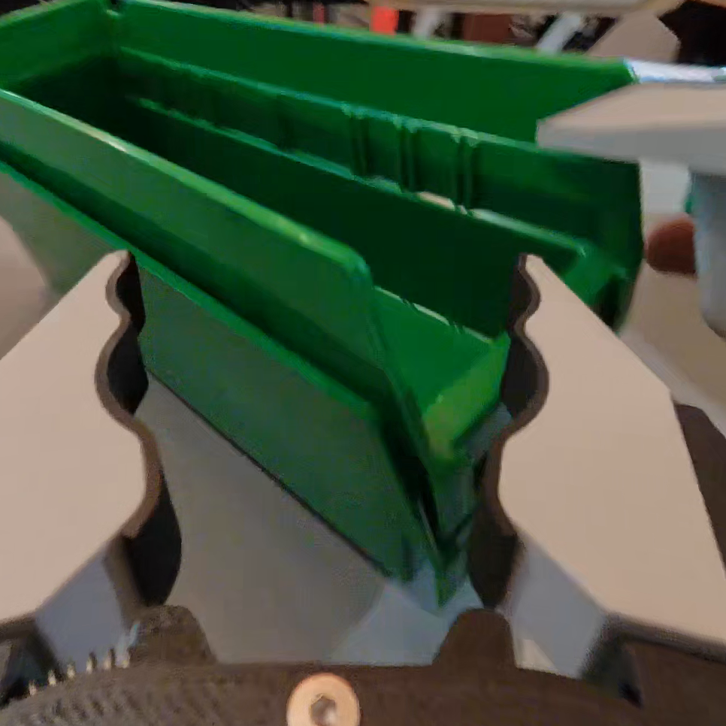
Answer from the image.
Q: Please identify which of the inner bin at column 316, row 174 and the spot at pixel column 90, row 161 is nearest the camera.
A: the spot at pixel column 90, row 161
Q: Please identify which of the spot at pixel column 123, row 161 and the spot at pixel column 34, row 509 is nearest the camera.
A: the spot at pixel column 34, row 509
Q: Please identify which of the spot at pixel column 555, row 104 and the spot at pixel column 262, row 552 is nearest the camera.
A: the spot at pixel column 555, row 104
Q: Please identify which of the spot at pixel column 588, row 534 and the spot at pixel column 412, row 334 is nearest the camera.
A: the spot at pixel column 588, row 534
